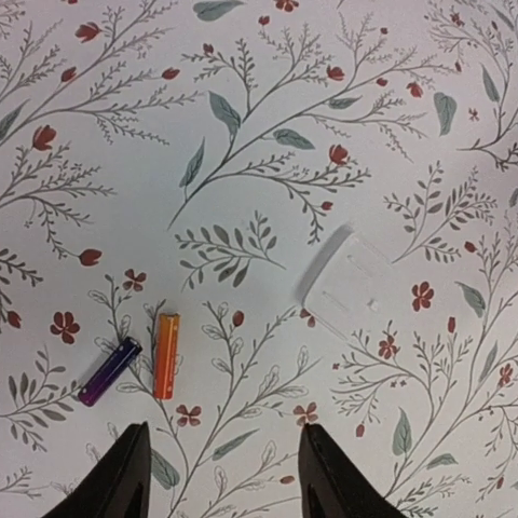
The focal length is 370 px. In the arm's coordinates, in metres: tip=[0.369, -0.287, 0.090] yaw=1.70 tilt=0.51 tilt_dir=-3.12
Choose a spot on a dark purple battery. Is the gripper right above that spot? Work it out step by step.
Dark purple battery: at (127, 350)
Going straight down, the gripper lands at: (215, 370)
Error right in the image ≈ -0.043 m
Error up in the image ≈ 0.012 m
Image right, in the arm's axes = (cos(yaw), sin(yaw)) = (cos(1.70), sin(1.70)) = (-0.129, 0.992)
Image up, in the arm's axes = (-sin(yaw), cos(yaw)) = (-0.992, -0.129)
Move = error right · image right + error up · image up = -0.043 · (-0.129, 0.992) + 0.012 · (-0.992, -0.129) = (-0.006, -0.044) m
Goal = tip + move = (0.369, -0.287) + (-0.006, -0.044) = (0.363, -0.331) m
Distance to move = √((-0.006)² + (-0.044)²) = 0.044 m
Lined up (within 0.02 m)? 0.044 ≥ 0.02, so no
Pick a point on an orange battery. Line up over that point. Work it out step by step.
Orange battery: at (168, 324)
Going straight down, the gripper lands at: (215, 370)
Error right in the image ≈ -0.023 m
Error up in the image ≈ 0.025 m
Image right, in the arm's axes = (cos(yaw), sin(yaw)) = (cos(1.70), sin(1.70)) = (-0.129, 0.992)
Image up, in the arm's axes = (-sin(yaw), cos(yaw)) = (-0.992, -0.129)
Move = error right · image right + error up · image up = -0.023 · (-0.129, 0.992) + 0.025 · (-0.992, -0.129) = (-0.022, -0.026) m
Goal = tip + move = (0.369, -0.287) + (-0.022, -0.026) = (0.347, -0.313) m
Distance to move = √((-0.022)² + (-0.026)²) = 0.034 m
Lined up to begin with (within 0.02 m)? 0.034 ≥ 0.02, so no
